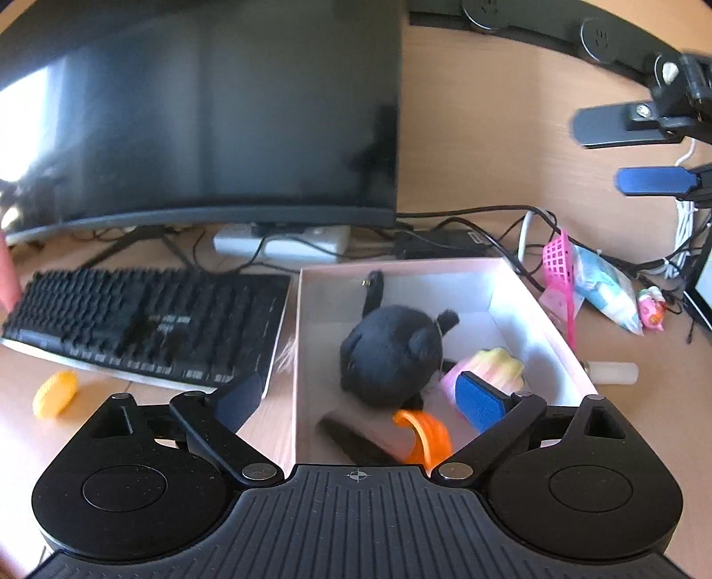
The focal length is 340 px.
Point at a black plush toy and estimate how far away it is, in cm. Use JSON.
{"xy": [391, 354], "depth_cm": 21.9}
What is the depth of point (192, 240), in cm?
44.9
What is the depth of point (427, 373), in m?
0.232
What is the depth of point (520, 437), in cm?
7.2
